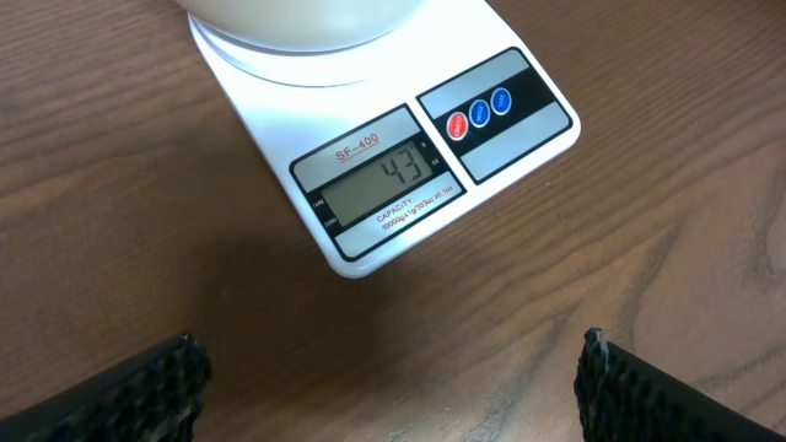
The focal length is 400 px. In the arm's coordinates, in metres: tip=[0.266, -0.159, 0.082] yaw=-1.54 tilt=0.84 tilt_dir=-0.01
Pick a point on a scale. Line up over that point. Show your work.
Scale: pixel (402, 123)
Where the gripper would land: (383, 371)
Gap right in the image: about 0.007 m
Gap up in the image: about 0.115 m
Image right, in the arm's axes = (cos(yaw), sin(yaw)) = (cos(-1.54), sin(-1.54)) = (0.031, -1.000)
Image up, in the arm's axes = (-sin(yaw), cos(yaw)) = (1.000, 0.031)
Move = gap right * image right + gap up * image up = 0.007 * (0.031, -1.000) + 0.115 * (1.000, 0.031) = (0.115, -0.003) m
Target = tip + move = (0.266, -0.159) + (0.115, -0.003) = (0.381, -0.162) m
Distance to move = sqrt(0.115^2 + (-0.003)^2) = 0.115 m
Lined up before moving (within 0.02 m)? 0.115 >= 0.02, so no
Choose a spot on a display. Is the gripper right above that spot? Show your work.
Display: pixel (399, 170)
Where the gripper would land: (383, 371)
Gap right in the image: about 0.006 m
Gap up in the image: about 0.091 m
Image right, in the arm's axes = (cos(yaw), sin(yaw)) = (cos(-1.54), sin(-1.54)) = (0.031, -1.000)
Image up, in the arm's axes = (-sin(yaw), cos(yaw)) = (1.000, 0.031)
Move = gap right * image right + gap up * image up = 0.006 * (0.031, -1.000) + 0.091 * (1.000, 0.031) = (0.091, -0.003) m
Target = tip + move = (0.266, -0.159) + (0.091, -0.003) = (0.357, -0.162) m
Distance to move = sqrt(0.091^2 + (-0.003)^2) = 0.091 m
Lined up (within 0.02 m)? 0.091 >= 0.02, so no
